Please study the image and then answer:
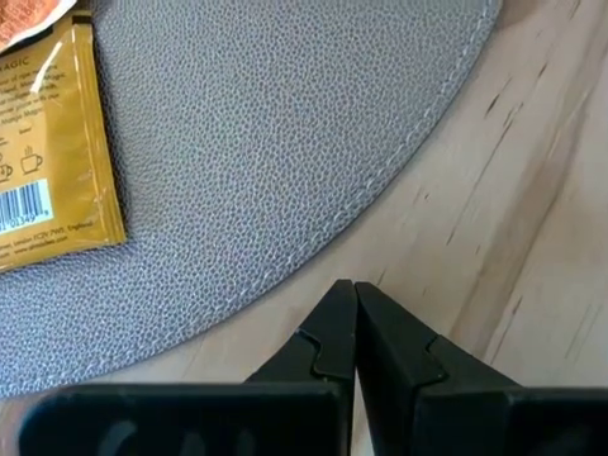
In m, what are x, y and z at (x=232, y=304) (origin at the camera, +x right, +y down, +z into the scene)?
(-0.020, 0.022, 0.117)

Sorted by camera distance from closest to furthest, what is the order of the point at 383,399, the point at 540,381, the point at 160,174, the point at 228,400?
the point at 228,400 → the point at 383,399 → the point at 540,381 → the point at 160,174

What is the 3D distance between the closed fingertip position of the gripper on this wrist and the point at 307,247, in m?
0.02

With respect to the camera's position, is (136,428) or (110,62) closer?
(136,428)

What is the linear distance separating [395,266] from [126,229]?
0.263 feet

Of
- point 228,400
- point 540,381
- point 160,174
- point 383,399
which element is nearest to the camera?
point 228,400

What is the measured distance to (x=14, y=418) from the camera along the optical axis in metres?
0.12

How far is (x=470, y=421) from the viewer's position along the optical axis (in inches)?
1.73

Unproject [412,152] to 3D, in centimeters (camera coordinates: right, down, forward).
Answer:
(3.0, -2.1, 11.3)

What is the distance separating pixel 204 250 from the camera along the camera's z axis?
120 millimetres

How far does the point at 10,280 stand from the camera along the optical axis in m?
0.13

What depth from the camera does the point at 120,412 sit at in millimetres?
35

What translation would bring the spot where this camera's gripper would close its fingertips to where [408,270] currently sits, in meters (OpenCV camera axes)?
(0.013, -0.009, 0.002)

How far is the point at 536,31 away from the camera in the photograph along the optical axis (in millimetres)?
111

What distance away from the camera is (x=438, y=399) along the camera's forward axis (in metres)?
0.05

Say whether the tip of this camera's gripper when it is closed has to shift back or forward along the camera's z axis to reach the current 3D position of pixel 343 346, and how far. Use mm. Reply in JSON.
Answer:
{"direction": "back", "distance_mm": 40}

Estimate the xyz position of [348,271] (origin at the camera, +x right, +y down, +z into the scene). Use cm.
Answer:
(1.3, 1.2, 11.3)

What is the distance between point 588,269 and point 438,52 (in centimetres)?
7.2

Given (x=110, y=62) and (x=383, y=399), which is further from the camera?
(x=110, y=62)

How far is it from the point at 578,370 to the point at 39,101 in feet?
0.57

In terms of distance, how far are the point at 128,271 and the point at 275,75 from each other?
0.07 m

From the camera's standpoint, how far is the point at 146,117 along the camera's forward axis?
12.8cm

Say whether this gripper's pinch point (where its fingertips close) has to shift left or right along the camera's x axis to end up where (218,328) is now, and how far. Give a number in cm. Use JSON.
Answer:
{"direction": "left", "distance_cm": 4.0}

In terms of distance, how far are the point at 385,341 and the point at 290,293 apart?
0.150 ft

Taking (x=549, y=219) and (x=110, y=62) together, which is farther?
(x=110, y=62)

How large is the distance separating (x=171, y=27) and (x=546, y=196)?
0.12m

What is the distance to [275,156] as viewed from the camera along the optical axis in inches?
4.72
